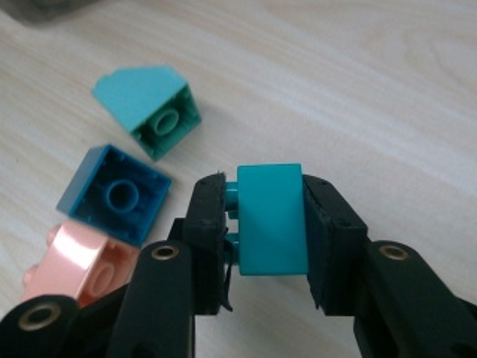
<question>The small teal hard-plastic building brick at 142,93 less wide than 2 centimeters? Yes or no?</question>
<answer>no</answer>
<question>the depth at the small teal hard-plastic building brick at 142,93? Answer in a sentence.</question>
<answer>In camera coordinates, the small teal hard-plastic building brick at 142,93 has a depth of 13.4 centimeters.</answer>
